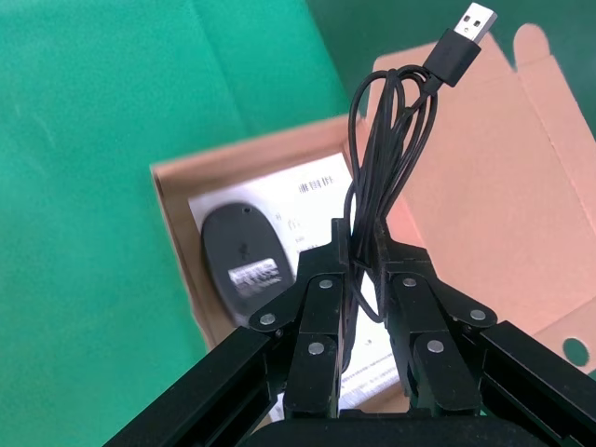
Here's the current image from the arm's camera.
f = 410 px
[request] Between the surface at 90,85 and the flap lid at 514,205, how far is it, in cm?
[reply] roughly 39.6 centimeters
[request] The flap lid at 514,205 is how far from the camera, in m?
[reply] roughly 0.363 meters
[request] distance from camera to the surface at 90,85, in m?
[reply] roughly 0.371 meters
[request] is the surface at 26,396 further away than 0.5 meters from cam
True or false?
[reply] false
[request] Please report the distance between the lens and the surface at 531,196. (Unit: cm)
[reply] roughly 37.0 centimeters
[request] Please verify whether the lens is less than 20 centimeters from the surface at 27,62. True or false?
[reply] false
